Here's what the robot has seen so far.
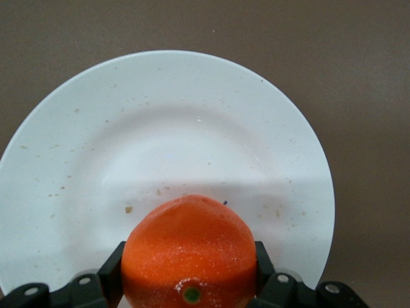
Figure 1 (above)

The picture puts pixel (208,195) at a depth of 0.188 meters.
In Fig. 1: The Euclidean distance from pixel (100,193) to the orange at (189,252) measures 0.093 meters.
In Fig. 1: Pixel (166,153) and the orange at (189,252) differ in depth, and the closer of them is the orange at (189,252).
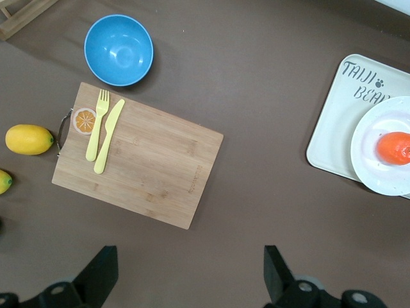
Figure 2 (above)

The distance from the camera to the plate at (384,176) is 0.590 meters.
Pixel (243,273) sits 0.611 meters from the camera.
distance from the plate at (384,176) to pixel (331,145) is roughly 0.154 meters
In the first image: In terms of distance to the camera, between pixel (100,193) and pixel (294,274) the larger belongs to pixel (100,193).
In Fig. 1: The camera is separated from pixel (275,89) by 0.157 meters.
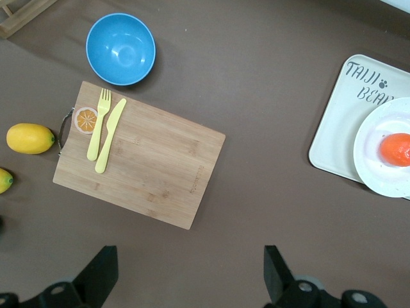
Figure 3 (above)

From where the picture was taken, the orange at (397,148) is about 0.524 meters away.
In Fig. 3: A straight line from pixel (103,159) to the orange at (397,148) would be 0.636 meters long.
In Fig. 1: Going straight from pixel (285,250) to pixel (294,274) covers 0.054 meters.
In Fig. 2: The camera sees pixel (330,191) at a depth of 0.593 meters.
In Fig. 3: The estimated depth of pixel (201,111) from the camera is 0.555 meters.
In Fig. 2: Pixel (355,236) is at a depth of 0.608 meters.
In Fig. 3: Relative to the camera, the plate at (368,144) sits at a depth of 0.575 meters.
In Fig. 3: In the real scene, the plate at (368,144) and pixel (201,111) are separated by 0.397 meters, point to point.
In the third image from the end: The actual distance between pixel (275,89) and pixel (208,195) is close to 0.089 meters.
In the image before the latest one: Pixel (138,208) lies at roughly 0.572 meters from the camera.
